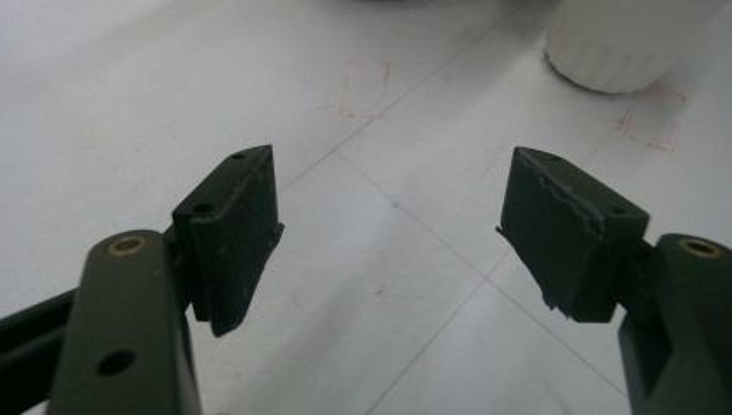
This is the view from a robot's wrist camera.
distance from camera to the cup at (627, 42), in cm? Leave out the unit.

17.1

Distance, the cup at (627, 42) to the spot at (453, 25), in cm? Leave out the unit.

9.7

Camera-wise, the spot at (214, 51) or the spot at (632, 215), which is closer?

spot at (632, 215)

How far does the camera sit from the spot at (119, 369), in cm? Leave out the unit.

5.2

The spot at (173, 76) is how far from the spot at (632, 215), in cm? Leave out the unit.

22.8

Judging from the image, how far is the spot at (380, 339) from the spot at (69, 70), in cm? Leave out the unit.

23.2

